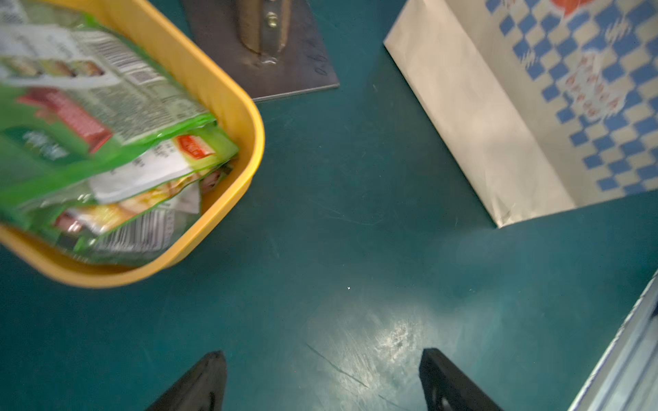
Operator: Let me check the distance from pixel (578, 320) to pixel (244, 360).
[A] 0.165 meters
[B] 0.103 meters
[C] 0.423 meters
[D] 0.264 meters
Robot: C
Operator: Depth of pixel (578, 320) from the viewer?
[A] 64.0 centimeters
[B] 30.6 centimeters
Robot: B
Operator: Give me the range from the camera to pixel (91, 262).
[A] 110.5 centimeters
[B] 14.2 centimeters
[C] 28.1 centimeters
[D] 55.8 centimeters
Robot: B
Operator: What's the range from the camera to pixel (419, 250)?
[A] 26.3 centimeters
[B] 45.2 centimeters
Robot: A
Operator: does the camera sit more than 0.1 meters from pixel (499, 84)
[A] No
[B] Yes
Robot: B
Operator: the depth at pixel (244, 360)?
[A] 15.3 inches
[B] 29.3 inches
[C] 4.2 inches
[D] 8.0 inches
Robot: D
